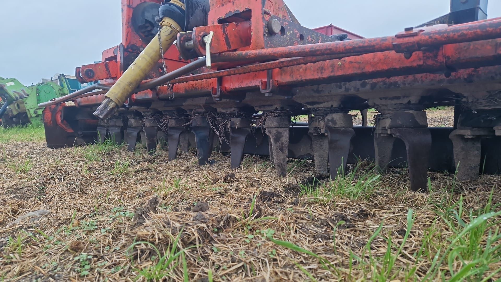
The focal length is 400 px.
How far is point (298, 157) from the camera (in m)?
1.837
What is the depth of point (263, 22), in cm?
150.7
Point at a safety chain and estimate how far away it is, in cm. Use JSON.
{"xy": [163, 63], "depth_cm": 181.5}
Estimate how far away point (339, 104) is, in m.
1.485
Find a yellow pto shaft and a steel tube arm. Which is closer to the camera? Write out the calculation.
Yellow pto shaft: at (139, 68), depth ≈ 180.0 cm
Steel tube arm: at (75, 95), depth ≈ 232.7 cm
Compare the depths: 180.0 < 232.7
Answer: yellow pto shaft
